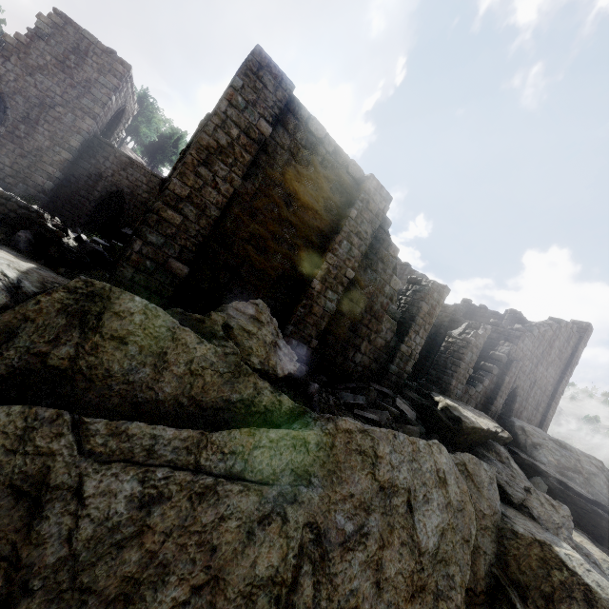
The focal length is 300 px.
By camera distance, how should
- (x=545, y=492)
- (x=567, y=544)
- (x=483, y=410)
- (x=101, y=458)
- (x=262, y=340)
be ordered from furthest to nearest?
1. (x=483, y=410)
2. (x=545, y=492)
3. (x=567, y=544)
4. (x=262, y=340)
5. (x=101, y=458)

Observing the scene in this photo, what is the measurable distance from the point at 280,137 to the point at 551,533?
1405cm

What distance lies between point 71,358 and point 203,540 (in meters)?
3.43

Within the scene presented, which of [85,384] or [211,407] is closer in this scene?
[85,384]

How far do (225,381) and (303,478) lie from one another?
7.64 ft

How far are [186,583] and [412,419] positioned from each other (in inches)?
313

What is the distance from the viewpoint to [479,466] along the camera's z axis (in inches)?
356

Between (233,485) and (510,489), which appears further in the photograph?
(510,489)

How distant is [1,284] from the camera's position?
5.06 m

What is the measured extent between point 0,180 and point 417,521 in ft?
81.8

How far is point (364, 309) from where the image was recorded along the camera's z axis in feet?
37.8

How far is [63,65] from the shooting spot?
17.5 meters

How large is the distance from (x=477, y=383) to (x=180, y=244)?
17130mm

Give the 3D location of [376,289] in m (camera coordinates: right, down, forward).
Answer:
(2.75, -0.56, 11.64)

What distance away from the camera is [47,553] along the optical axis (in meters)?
3.62

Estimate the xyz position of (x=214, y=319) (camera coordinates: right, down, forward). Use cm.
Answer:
(-191, 31, 646)

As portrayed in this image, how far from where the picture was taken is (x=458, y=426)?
1007cm

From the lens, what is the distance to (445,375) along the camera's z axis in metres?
15.5

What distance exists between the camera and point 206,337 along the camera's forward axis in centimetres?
630

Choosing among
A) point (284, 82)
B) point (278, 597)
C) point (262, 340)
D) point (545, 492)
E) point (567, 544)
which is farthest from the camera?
point (545, 492)

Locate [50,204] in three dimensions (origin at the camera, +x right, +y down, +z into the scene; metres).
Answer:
(-15.80, -6.25, 18.97)

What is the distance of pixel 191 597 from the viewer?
4.10 meters

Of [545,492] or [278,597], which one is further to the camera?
[545,492]
